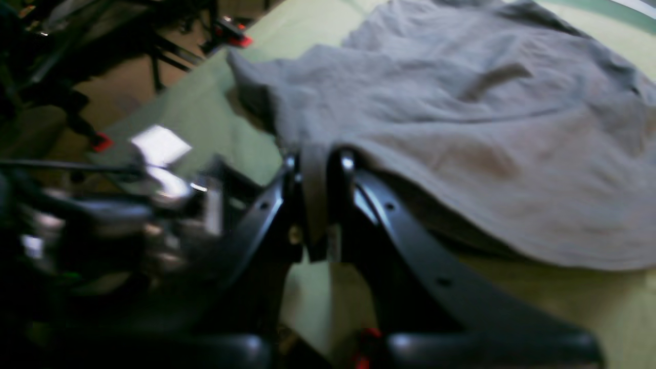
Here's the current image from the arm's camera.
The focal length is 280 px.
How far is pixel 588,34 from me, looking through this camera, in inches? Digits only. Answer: 15.4
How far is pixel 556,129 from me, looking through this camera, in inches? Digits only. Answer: 11.7
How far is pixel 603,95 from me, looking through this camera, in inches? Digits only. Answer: 12.5
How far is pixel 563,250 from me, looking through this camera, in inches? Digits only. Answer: 9.4
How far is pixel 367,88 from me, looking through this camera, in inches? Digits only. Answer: 16.2
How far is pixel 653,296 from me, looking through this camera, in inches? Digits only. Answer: 8.3
